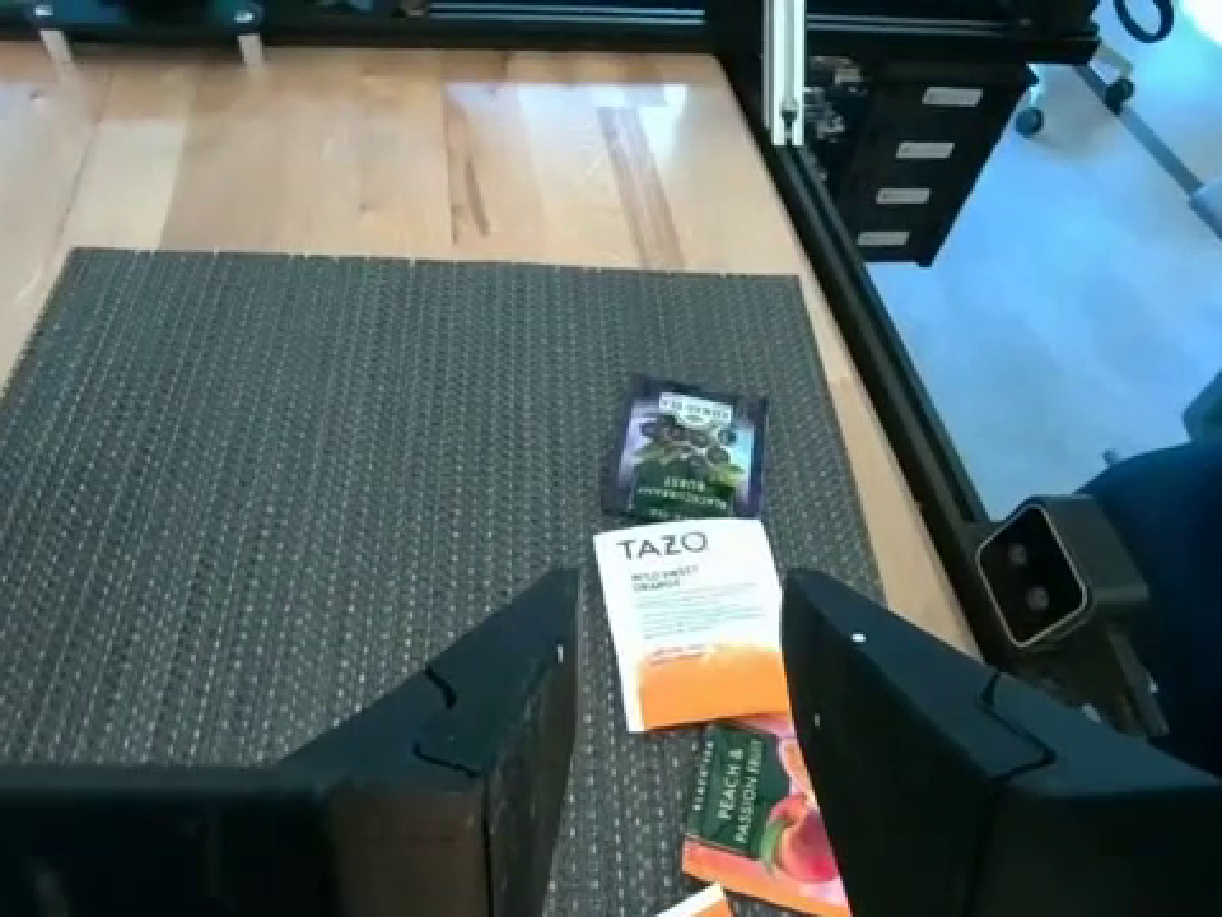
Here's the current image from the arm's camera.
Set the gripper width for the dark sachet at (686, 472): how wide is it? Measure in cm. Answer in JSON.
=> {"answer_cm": 6}
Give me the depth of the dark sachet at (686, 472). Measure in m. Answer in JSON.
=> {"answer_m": 0.35}
